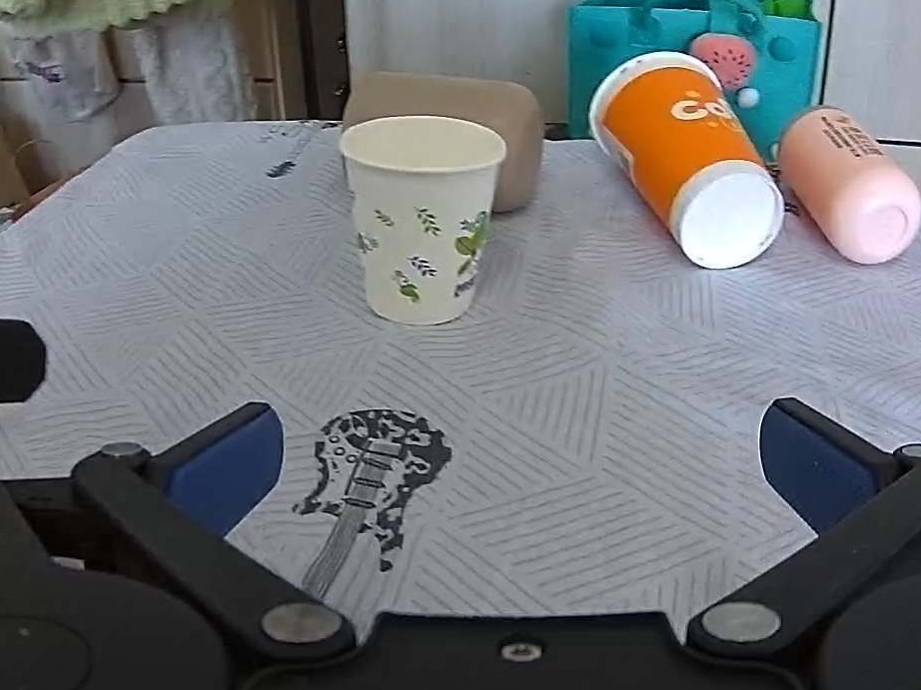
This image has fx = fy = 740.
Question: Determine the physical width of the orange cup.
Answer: Looks like 68 mm.

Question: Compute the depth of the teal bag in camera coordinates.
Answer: Its depth is about 793 mm.

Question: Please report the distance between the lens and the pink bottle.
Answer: The pink bottle sits about 367 mm away.

